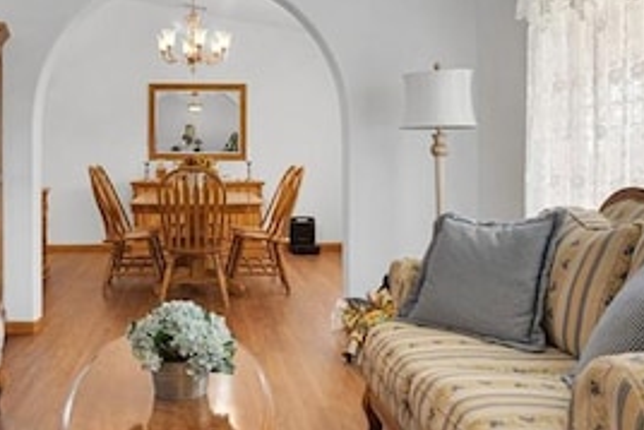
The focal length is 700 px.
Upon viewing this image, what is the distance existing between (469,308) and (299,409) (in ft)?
3.15

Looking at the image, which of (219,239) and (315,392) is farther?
(219,239)

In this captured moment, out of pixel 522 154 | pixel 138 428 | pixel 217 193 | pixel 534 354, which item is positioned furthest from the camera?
pixel 217 193

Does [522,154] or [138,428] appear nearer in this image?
[138,428]

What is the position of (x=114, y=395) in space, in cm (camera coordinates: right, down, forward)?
(-63, 54, 204)

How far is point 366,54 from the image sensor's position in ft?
14.9

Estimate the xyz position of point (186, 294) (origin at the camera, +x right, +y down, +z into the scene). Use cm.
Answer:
(-114, 65, 564)

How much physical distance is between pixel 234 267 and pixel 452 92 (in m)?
2.52

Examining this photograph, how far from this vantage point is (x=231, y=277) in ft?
19.2

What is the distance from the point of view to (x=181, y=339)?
1956mm

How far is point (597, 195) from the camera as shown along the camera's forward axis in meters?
3.40

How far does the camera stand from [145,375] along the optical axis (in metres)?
2.21

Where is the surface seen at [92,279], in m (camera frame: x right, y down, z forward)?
(-2.10, 0.59, 6.10)

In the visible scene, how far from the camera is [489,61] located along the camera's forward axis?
448cm

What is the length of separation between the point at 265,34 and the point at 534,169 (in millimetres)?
4825

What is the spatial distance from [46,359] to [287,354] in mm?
1348

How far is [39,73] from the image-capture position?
4.07 m

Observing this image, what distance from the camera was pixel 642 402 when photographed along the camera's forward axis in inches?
55.7

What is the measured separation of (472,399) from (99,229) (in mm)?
6540

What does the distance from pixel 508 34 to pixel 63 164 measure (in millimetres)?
5254

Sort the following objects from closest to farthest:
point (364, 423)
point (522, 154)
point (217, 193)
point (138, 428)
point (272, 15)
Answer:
point (138, 428) → point (364, 423) → point (522, 154) → point (217, 193) → point (272, 15)

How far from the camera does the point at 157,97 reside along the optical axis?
25.4 feet

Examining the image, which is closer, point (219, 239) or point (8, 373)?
point (8, 373)
